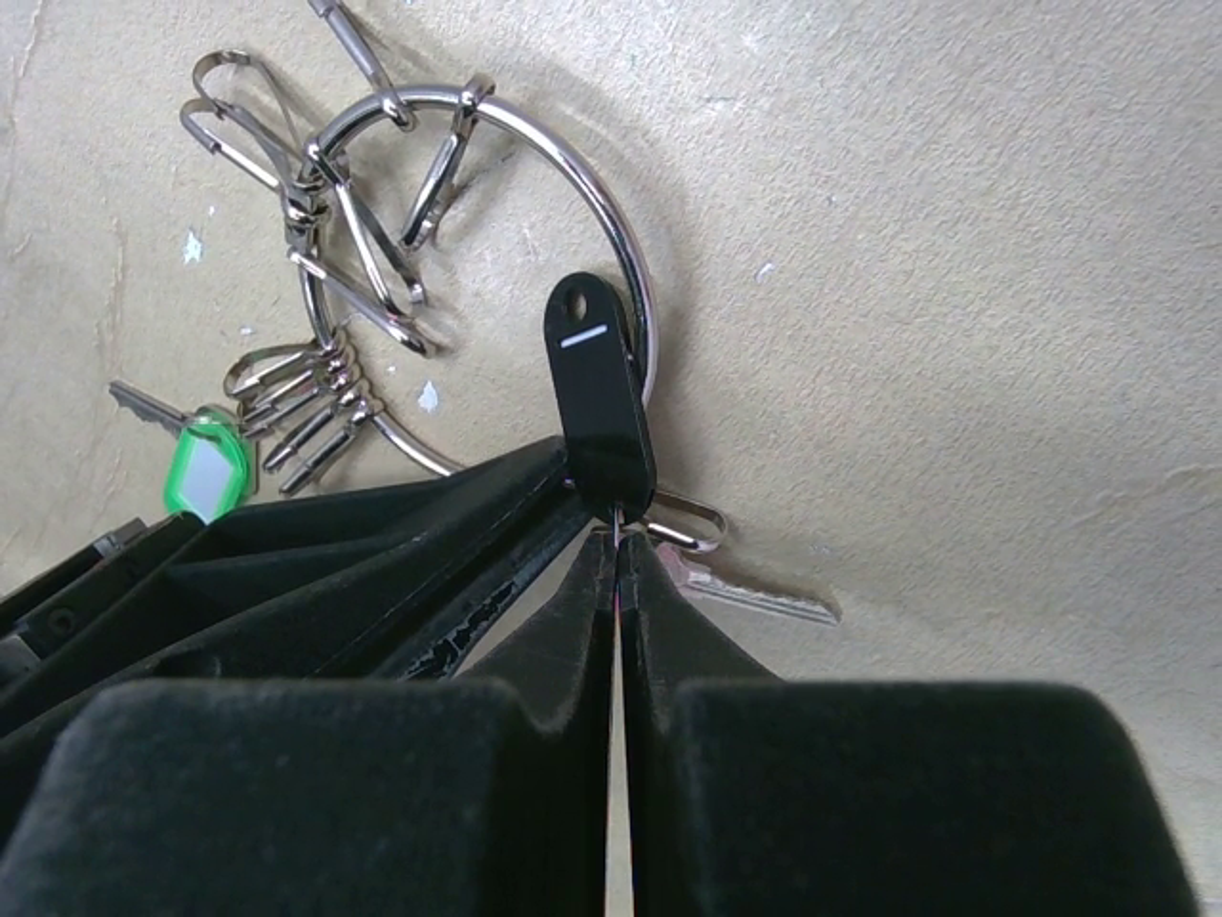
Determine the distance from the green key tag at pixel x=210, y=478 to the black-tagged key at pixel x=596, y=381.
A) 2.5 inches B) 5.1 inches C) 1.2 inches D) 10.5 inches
B)
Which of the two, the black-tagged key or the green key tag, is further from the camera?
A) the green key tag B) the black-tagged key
A)
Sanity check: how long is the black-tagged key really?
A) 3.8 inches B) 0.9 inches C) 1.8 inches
C)
